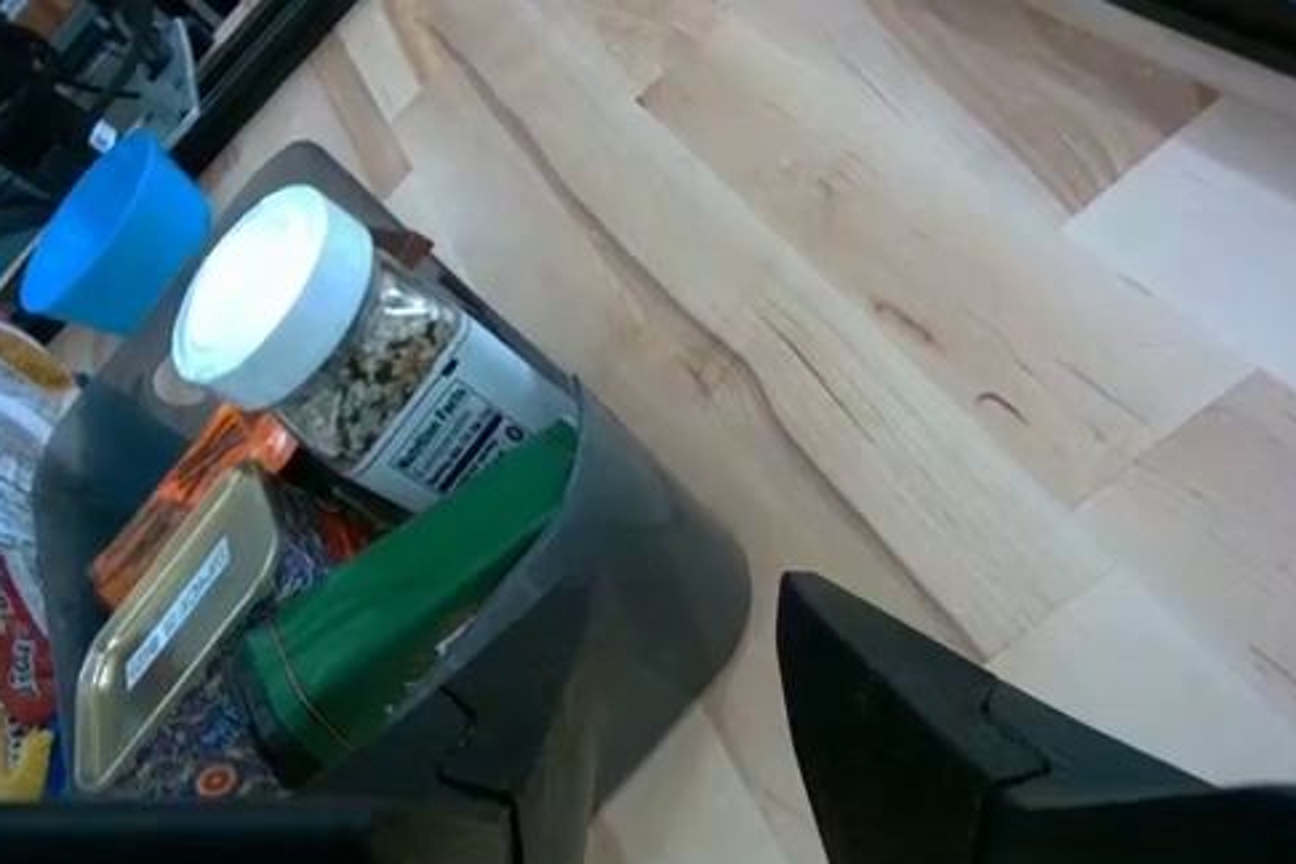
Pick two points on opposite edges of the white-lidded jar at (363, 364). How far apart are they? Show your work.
Physical size ~ 4.0 cm
Edge pixels: (303, 440), (428, 285)
Apparent size = sqrt((428 - 303)**2 + (440 - 285)**2) = 199 px
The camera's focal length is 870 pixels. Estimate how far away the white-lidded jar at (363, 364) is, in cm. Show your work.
Distance = focal length * physical size / apparent size = 870 * 4.0 / 199 = 17.5 cm
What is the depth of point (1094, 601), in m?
0.16
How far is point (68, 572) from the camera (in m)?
0.24
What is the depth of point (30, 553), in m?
0.26
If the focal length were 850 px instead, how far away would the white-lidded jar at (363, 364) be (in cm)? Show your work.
Distance = focal length * physical size / apparent size = 850 * 4.0 / 199 = 17.1 cm
